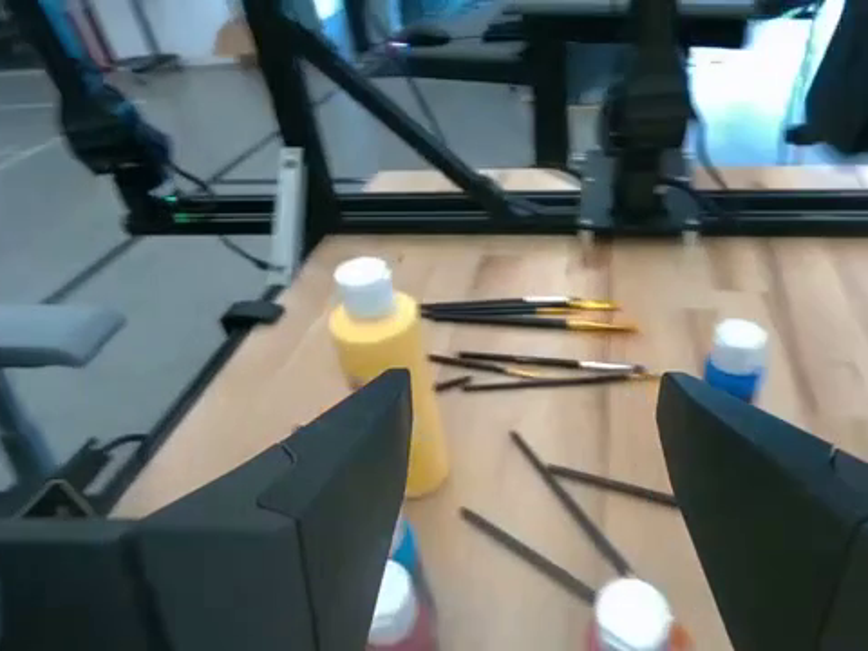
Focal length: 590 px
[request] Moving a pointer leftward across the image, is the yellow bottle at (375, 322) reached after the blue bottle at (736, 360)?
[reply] yes
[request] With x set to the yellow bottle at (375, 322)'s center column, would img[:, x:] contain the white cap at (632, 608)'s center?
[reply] yes
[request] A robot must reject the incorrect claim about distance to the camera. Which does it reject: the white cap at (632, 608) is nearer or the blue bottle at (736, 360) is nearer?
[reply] the blue bottle is nearer
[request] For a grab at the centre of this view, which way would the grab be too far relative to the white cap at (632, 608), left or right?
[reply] left
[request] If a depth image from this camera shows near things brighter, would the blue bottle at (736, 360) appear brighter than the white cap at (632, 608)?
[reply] no
